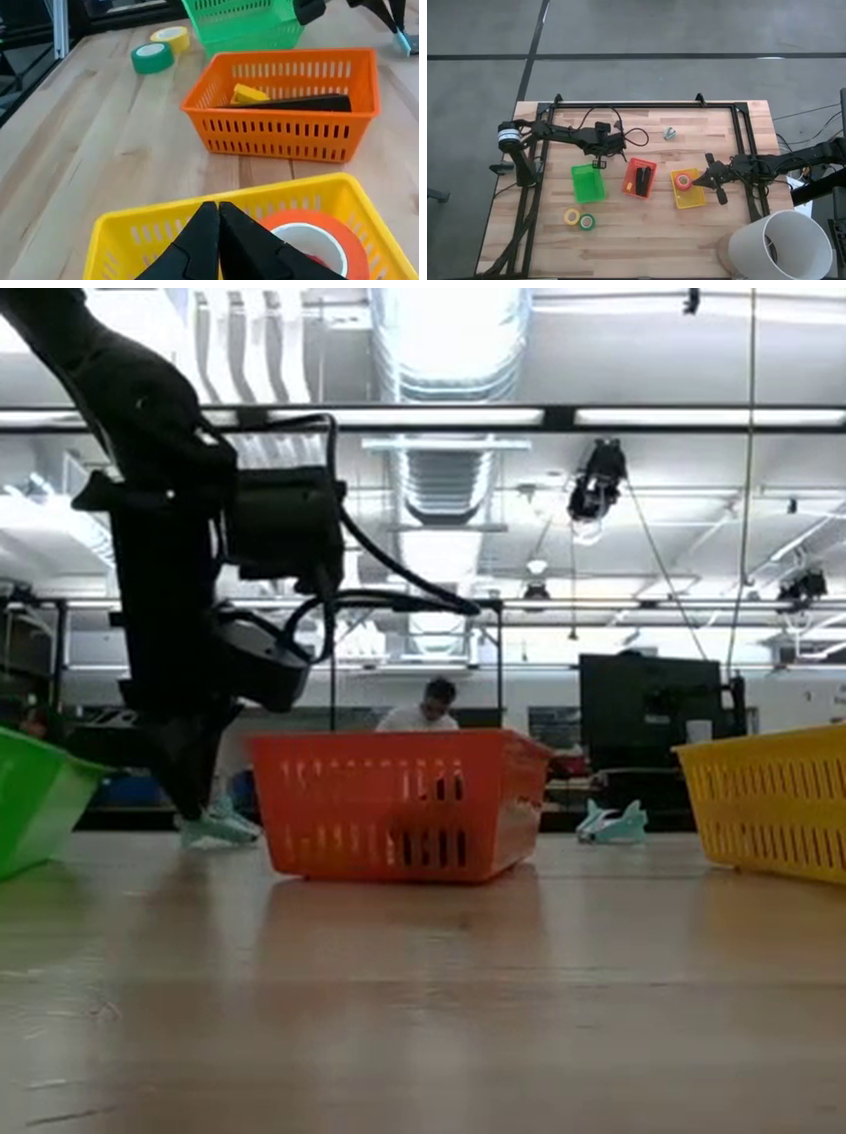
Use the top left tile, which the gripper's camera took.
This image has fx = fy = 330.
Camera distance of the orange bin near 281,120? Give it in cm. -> 24.9 cm
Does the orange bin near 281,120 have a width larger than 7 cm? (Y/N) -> Y
